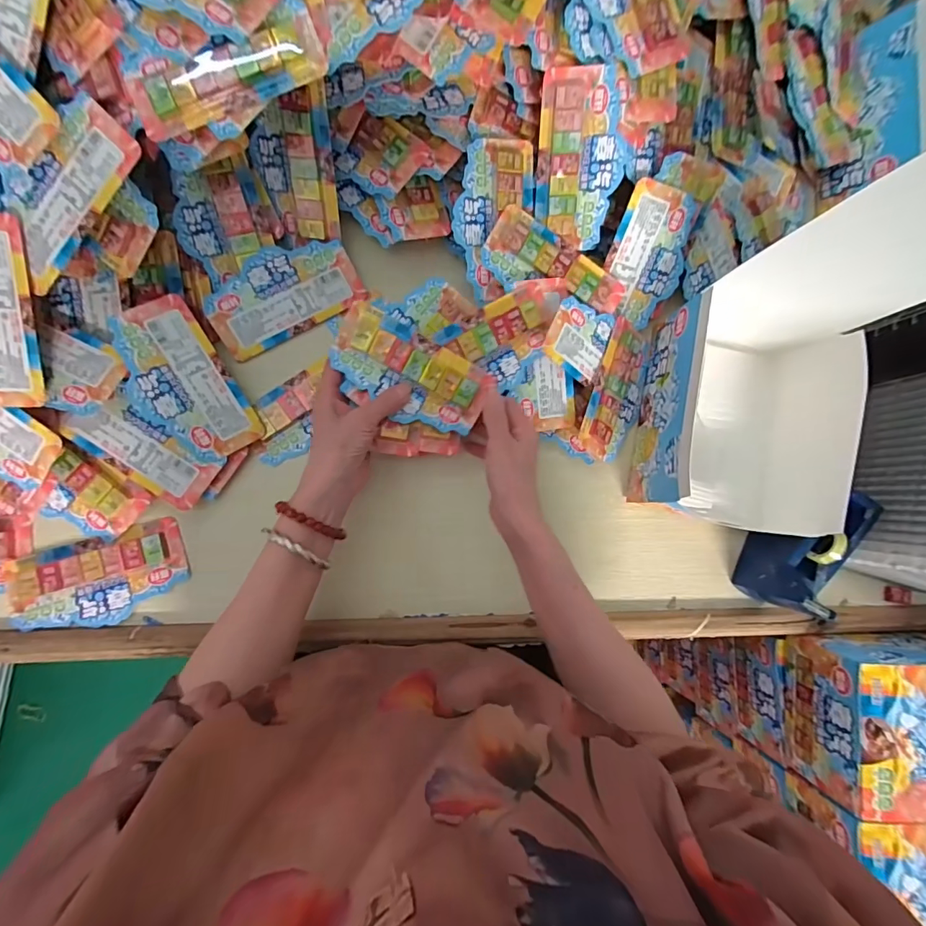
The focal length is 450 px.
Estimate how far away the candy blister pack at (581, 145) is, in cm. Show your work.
Opposite edges: (593, 64), (581, 251)
Physical span ≈ 17.6 cm
Span in the image = √((593 − 581)² + (251 − 64)²) = 187 px
Distance from the camera = focal length × physical span / span in the image = 450 × 17.6 / 187 = 42.4 cm
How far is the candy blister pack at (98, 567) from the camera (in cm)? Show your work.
Opposite edges: (9, 607), (187, 557)
Physical span ≈ 16.9 cm
Span in the image = √((187 − 9)² + (607 − 557)²) = 185 px
Distance from the camera = focal length × physical span / span in the image = 450 × 16.9 / 185 = 41.1 cm
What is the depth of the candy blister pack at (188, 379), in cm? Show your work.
Opposite edges: (129, 308), (224, 457)
Physical span ≈ 16.0 cm
Span in the image = √((224 − 129)² + (457 − 308)²) = 177 px
Distance from the camera = focal length × physical span / span in the image = 450 × 16.0 / 177 = 40.7 cm
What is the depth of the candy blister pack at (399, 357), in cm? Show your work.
Opposite edges: (340, 324), (475, 422)
Physical span ≈ 15.3 cm
Span in the image = √((475 − 340)² + (422 − 324)²) = 167 px
Distance from the camera = focal length × physical span / span in the image = 450 × 15.3 / 167 = 41.2 cm
